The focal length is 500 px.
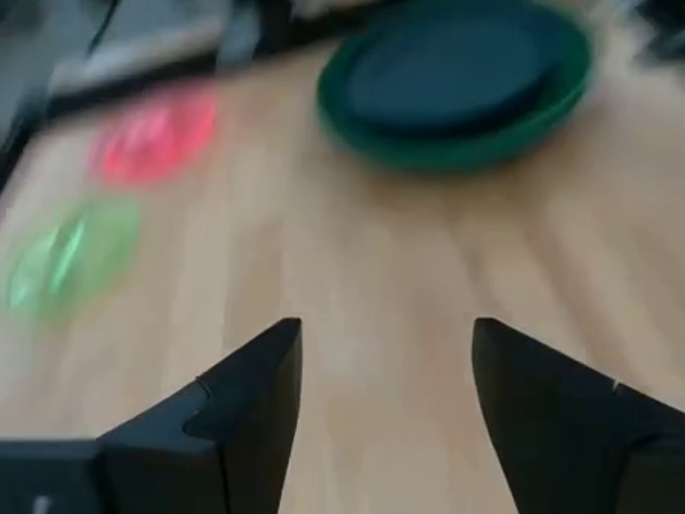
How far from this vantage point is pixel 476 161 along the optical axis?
0.383 meters

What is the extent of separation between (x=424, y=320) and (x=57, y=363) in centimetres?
29.5

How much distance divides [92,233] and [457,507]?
16.59 inches

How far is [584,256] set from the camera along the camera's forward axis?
33.9 cm

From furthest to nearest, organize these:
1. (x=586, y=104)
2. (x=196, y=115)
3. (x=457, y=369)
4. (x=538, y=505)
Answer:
(x=196, y=115) → (x=586, y=104) → (x=457, y=369) → (x=538, y=505)

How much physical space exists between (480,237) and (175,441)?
340 millimetres

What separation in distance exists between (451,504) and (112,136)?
561 millimetres

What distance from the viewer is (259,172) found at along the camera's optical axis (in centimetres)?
49.2

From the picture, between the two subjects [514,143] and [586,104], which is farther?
[586,104]

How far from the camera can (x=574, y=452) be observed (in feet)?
0.225

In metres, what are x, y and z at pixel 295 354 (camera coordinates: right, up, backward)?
(-0.009, -0.018, -0.092)

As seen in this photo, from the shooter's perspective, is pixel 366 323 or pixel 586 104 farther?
pixel 586 104

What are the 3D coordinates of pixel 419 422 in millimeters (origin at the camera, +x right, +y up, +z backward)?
(46, -99, -295)

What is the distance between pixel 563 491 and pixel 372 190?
0.375 m

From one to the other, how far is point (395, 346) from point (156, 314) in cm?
20.2

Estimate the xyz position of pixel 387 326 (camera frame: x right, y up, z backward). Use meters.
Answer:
(0.031, -0.048, -0.343)

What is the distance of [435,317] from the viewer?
1.109ft

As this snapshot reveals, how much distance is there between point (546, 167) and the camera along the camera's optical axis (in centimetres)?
40.1

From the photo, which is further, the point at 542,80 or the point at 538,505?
the point at 542,80

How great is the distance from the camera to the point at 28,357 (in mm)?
411

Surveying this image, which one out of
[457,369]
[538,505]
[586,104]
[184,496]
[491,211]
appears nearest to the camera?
[184,496]

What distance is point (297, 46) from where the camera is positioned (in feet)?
2.054

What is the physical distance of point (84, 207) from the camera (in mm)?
528
